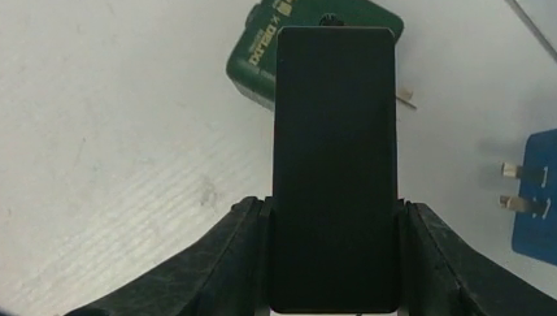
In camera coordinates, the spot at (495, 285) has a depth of 3.3 inches.
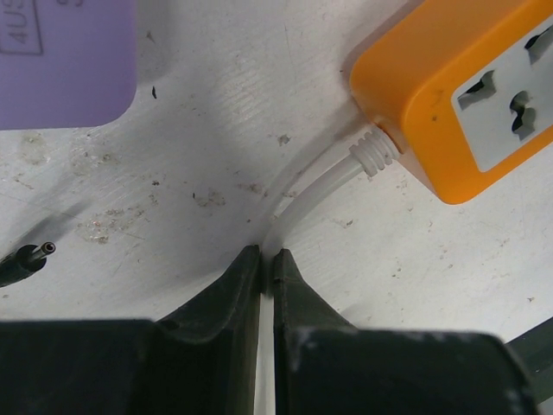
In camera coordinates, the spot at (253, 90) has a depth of 4.7 inches.
